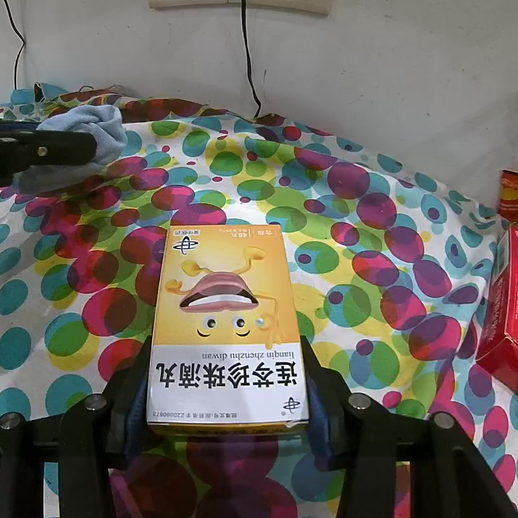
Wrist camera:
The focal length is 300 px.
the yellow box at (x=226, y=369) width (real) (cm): 4.9
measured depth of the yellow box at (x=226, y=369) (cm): 9.1
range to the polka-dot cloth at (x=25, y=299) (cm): 14.6
